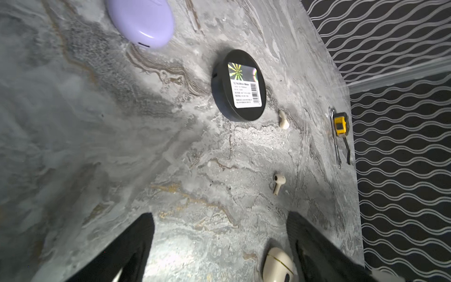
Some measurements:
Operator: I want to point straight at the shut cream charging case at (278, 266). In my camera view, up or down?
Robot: Down.
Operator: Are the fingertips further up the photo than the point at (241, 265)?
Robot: Yes.
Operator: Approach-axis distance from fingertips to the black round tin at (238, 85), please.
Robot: 0.124 meters.
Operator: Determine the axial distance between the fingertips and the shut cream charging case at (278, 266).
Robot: 0.045 meters.
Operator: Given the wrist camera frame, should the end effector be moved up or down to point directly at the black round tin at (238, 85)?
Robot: Up.
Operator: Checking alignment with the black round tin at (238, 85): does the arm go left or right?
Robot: Right.
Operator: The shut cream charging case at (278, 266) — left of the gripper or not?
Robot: No.
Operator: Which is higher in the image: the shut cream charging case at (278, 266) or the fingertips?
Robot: The fingertips.
